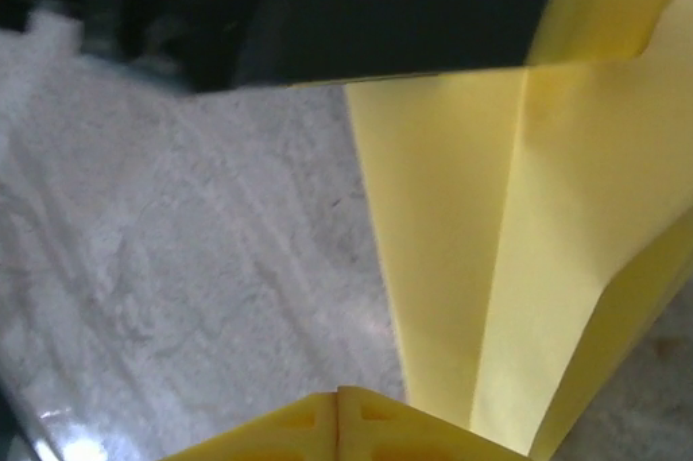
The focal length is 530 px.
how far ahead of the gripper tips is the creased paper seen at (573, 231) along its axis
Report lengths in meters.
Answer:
Approx. 0.018 meters.
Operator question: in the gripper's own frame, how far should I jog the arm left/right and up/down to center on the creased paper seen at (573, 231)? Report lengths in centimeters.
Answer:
Right by 4.4 centimeters and up by 2.8 centimeters.
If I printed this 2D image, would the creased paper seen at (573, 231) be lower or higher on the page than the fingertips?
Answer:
Higher.
